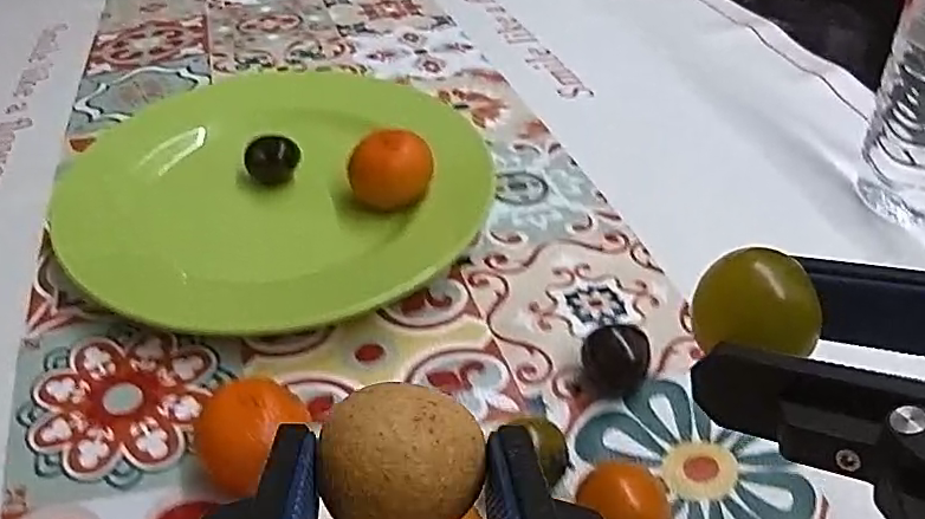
Sweeping the orange @ (392, 169) away from the dark plum means moving it which way in the image, left or right?
Answer: Left
Which side of the dark plum, left or right from the camera's view, is farther from the round tan fruit @ (402, 464) for a hand to reach in?
Answer: Right
Suppose the photo is turned upside down. Does the orange @ (392, 169) end up nearer the top than the round tan fruit @ (402, 464)?
Answer: No
If the robot collected items in top-down order as shown in the photo, which of the round tan fruit @ (402, 464) or the small dark fruit @ (273, 160) would be collected later?
Answer: The round tan fruit
The green tomato @ (755, 300) never gets reached by a sideways scan starting at the image centre if the scan goes which way, right or left?
Answer: Left
If the gripper drifted off the green tomato @ (755, 300) and ended up over the orange @ (392, 169), which way did it drift, right or left?
Answer: Left
